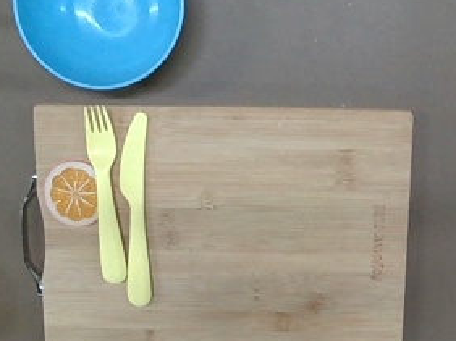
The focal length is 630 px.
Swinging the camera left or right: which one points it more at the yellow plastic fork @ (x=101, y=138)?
Left
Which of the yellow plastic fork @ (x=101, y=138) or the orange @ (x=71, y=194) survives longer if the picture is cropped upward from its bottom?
The yellow plastic fork
